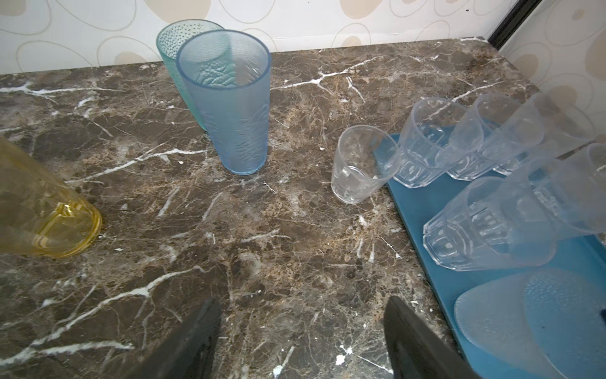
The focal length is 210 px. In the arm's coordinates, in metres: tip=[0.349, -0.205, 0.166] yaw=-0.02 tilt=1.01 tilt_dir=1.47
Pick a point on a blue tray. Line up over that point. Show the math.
Blue tray: at (424, 200)
Spot straight below the gripper: (283, 316)
Error right in the image ≈ 0.198 m
Error up in the image ≈ 0.135 m
Image right, in the arm's axes = (cos(yaw), sin(yaw)) = (cos(-0.02), sin(-0.02)) = (1.000, -0.020)
Image up, in the arm's axes = (-sin(yaw), cos(yaw)) = (0.020, 1.000)
Move = error right × image right + error up × image up = 0.198 × (1.000, -0.020) + 0.135 × (0.020, 1.000) = (0.201, 0.131) m
Goal = tip + move = (0.349, -0.205) + (0.201, 0.131) = (0.550, -0.074) m
Distance to move = √(0.201² + 0.131²) = 0.240 m
Already lined up (within 0.02 m)? 0.240 ≥ 0.02, so no
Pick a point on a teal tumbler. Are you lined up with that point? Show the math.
Teal tumbler: at (171, 37)
Spot straight below the gripper: (283, 316)
Error right in the image ≈ -0.146 m
Error up in the image ≈ 0.267 m
Image right, in the arm's axes = (cos(yaw), sin(yaw)) = (cos(-0.02), sin(-0.02)) = (1.000, -0.020)
Image up, in the arm's axes = (-sin(yaw), cos(yaw)) = (0.020, 1.000)
Move = error right × image right + error up × image up = -0.146 × (1.000, -0.020) + 0.267 × (0.020, 1.000) = (-0.141, 0.270) m
Goal = tip + move = (0.349, -0.205) + (-0.141, 0.270) = (0.208, 0.065) m
Distance to move = √((-0.141)² + 0.270²) = 0.305 m
Lined up (within 0.02 m)? 0.305 ≥ 0.02, so no
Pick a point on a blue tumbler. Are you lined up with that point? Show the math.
Blue tumbler: at (224, 61)
Spot straight below the gripper: (283, 316)
Error right in the image ≈ -0.079 m
Error up in the image ≈ 0.227 m
Image right, in the arm's axes = (cos(yaw), sin(yaw)) = (cos(-0.02), sin(-0.02)) = (1.000, -0.020)
Image up, in the arm's axes = (-sin(yaw), cos(yaw)) = (0.020, 1.000)
Move = error right × image right + error up × image up = -0.079 × (1.000, -0.020) + 0.227 × (0.020, 1.000) = (-0.074, 0.229) m
Goal = tip + move = (0.349, -0.205) + (-0.074, 0.229) = (0.275, 0.024) m
Distance to move = √((-0.074)² + 0.229²) = 0.241 m
Lined up (within 0.02 m)? 0.241 ≥ 0.02, so no
